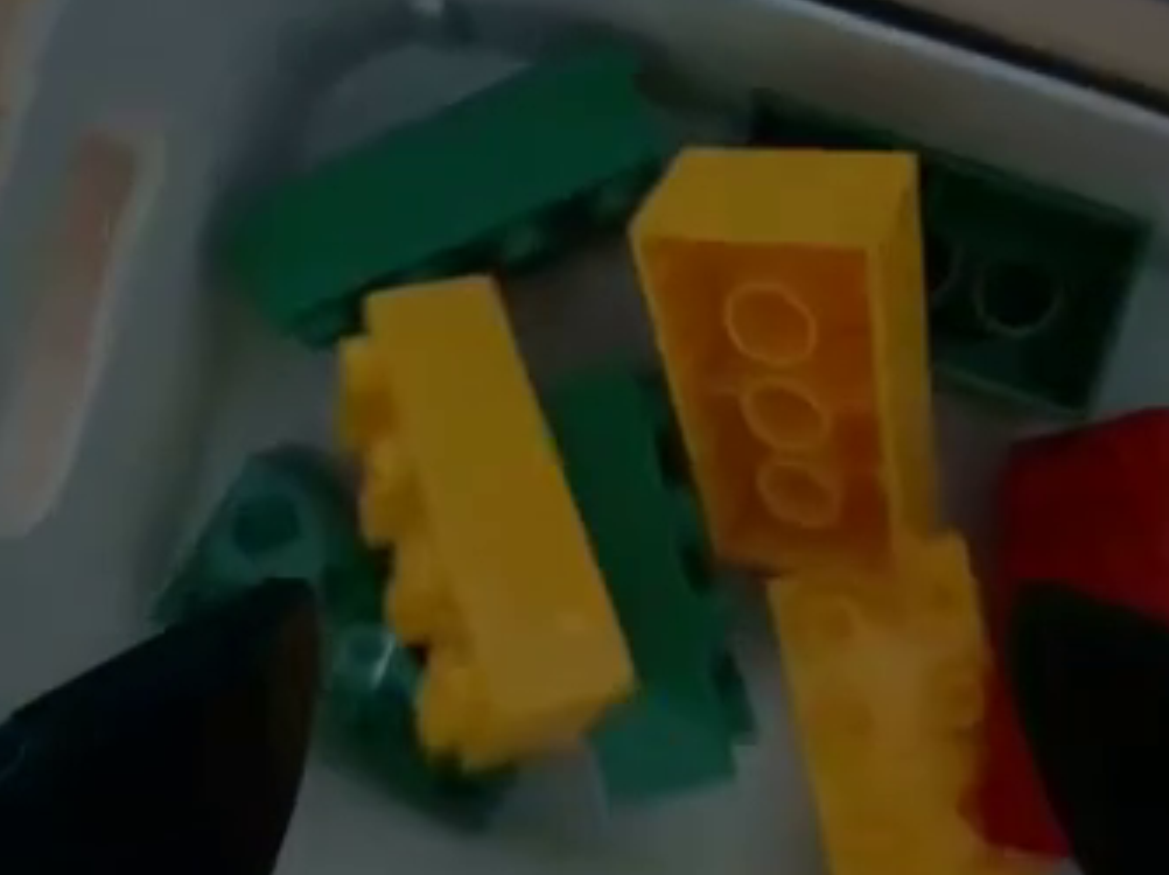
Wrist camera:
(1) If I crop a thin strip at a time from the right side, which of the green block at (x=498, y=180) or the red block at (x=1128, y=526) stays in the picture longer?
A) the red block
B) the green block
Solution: B
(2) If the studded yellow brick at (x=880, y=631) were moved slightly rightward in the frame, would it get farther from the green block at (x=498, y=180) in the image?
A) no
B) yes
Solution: B
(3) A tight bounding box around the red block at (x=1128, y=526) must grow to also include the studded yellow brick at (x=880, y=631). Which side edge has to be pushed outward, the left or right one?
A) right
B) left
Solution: B
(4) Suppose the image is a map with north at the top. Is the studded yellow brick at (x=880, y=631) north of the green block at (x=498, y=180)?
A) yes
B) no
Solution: B
